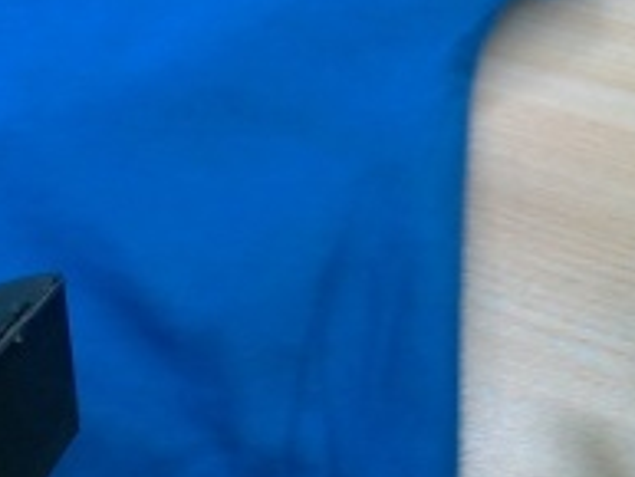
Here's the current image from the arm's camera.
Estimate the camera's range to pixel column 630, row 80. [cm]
15.3 centimetres, roughly.

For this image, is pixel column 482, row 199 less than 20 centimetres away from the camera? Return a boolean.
True

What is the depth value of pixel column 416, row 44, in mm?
I'd say 138 millimetres.

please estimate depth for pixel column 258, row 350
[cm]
Depth: 9.8 centimetres.

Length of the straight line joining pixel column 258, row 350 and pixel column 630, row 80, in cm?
Straight line: 10.5 centimetres.

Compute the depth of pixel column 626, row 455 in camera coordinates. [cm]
Looks like 11.2 centimetres.

